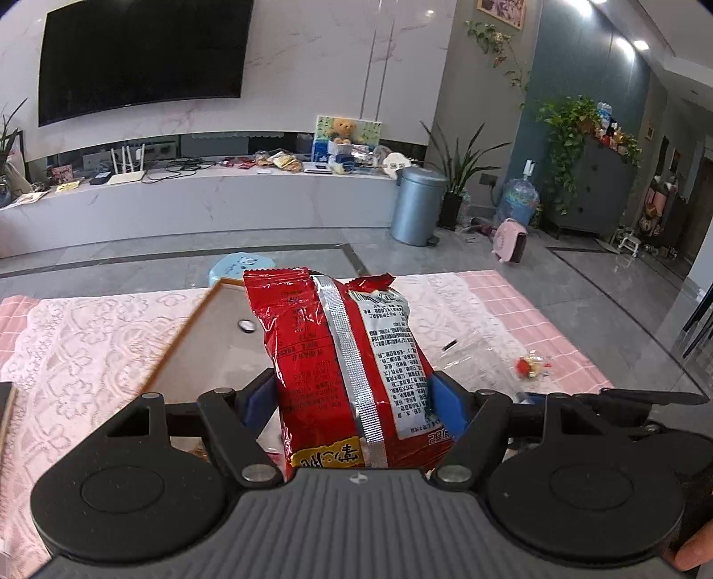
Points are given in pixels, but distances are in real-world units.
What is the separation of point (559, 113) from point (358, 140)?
1.71 meters

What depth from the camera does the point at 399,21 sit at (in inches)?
55.25

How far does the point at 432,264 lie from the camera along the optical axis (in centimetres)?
165.3

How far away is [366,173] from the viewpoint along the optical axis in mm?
1727

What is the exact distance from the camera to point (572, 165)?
7.081ft

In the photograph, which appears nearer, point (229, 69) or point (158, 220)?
point (229, 69)

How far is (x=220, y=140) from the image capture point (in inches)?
62.13

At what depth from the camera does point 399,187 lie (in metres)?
1.71

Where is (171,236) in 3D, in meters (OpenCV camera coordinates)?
(-0.945, -0.318, 1.497)

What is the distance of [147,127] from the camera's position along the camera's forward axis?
133.0 cm

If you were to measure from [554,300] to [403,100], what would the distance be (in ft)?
4.72

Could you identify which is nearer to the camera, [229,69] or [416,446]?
[416,446]

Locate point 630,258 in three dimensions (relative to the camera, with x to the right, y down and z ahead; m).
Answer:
(2.987, -0.442, 2.713)

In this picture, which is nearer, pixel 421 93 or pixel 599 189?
pixel 421 93

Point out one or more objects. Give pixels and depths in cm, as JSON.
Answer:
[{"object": "white box", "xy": [214, 352], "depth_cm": 38.3}, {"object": "red snack packet", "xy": [343, 365], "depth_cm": 13.1}]

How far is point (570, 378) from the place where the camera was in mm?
478

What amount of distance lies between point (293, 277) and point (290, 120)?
1781mm

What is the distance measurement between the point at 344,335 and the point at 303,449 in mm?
50
